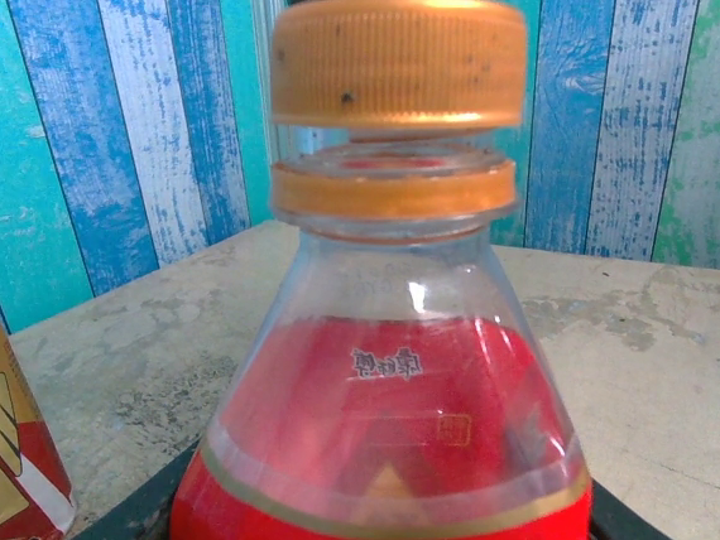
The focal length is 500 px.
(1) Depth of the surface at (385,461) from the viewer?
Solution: 6.4cm.
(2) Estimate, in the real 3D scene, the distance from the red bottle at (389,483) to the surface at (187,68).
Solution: 69.8cm.
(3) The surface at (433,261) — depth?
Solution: 7.5cm.
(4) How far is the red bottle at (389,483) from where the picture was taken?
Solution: 6.3cm.
